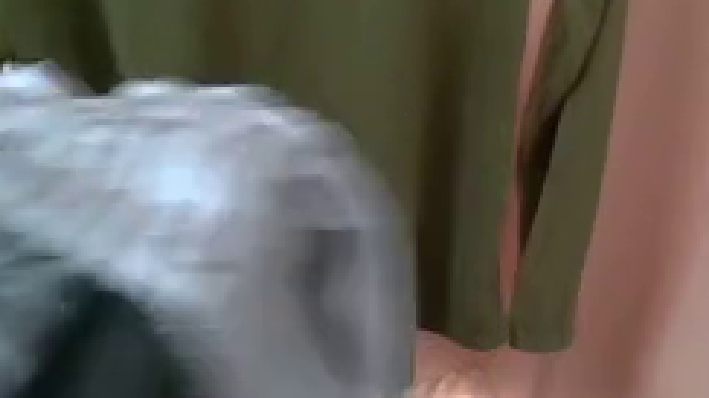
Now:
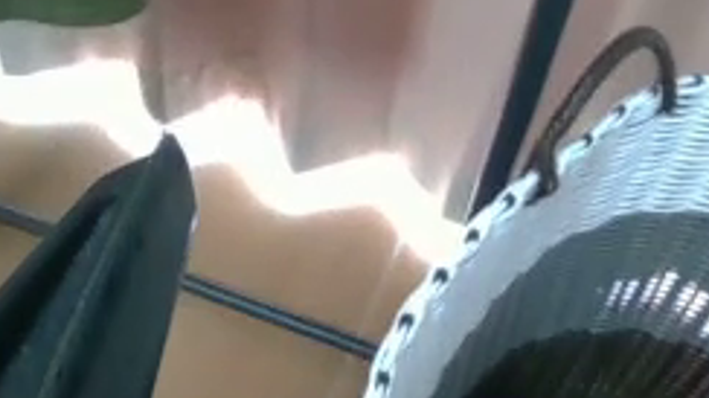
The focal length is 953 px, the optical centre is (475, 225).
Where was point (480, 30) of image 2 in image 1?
[708, 378]
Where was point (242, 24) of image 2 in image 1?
[483, 349]
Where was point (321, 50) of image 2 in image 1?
[553, 377]
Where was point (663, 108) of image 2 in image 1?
out of view
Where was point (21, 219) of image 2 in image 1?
out of view
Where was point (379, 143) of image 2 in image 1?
out of view
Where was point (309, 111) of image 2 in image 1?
out of view
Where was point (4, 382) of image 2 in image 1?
on the gripper
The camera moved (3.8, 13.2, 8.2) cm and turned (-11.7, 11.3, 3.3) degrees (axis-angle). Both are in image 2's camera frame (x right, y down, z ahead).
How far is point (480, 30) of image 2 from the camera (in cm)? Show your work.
In image 1: (708, 378)
Lens distortion: small
Without the rotation = (708, 378) rotated by (11.7, -11.3, -3.3) degrees = (516, 172)
Shift in y = 172 − 30 = 142 px
Pixels from centre = 172 − 225 = -53 px
Depth = (focal length × move down − pixels from centre × move ahead) / shift = (953 × 13.2 − (-53) × 8.2) / 142 = (12579.6 − (-434.6)) / 142 = 13014.2 / 142 = 91.6 cm
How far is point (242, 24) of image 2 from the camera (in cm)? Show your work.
In image 1: (483, 349)
Lens distortion: small
Without the rotation = (483, 349) rotated by (11.7, -11.3, -3.3) degrees = (294, 158)
Shift in y = 158 − 24 = 134 px
Pixels from centre = 158 − 225 = -67 px
Depth = (focal length × move down − pixels from centre × move ahead) / shift = (953 × 13.2 − (-67) × 8.2) / 134 = (12579.6 − (-549.4)) / 134 = 13129 / 134 = 98.0 cm
